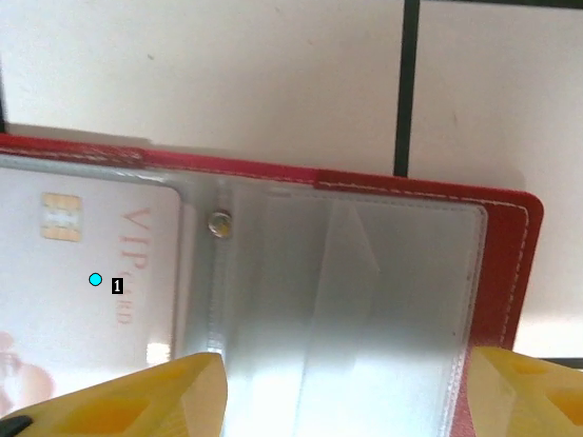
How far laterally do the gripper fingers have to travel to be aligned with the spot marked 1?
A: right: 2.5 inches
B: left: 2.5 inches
B
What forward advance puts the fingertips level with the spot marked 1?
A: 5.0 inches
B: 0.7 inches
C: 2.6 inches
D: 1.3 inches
B
